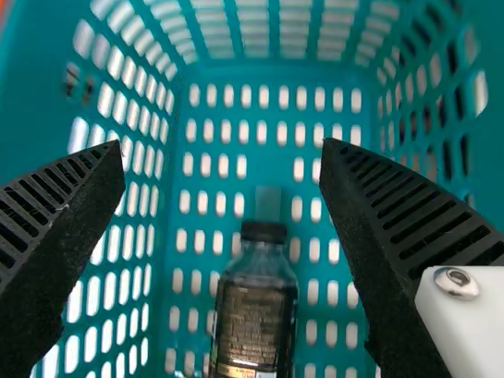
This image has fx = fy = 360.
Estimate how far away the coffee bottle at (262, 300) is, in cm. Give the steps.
True size ~ 6.1 cm
Opposite edges: (217, 297), (296, 303)
Size in pixels = sqrt((296 - 217)**2 + (303 - 297)**2) = 79 px
Distance = focal length * true size / size in pixels = 360 * 6.1 / 79 = 27.8 cm
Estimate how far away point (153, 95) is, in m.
0.32
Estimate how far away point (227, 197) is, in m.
0.35
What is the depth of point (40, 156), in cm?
19.5
